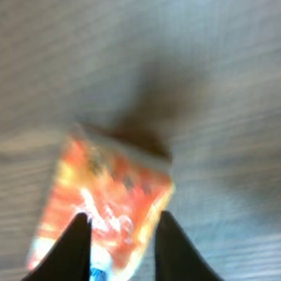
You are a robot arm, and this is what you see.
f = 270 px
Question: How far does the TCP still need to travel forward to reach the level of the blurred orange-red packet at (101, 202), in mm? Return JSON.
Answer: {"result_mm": 29}

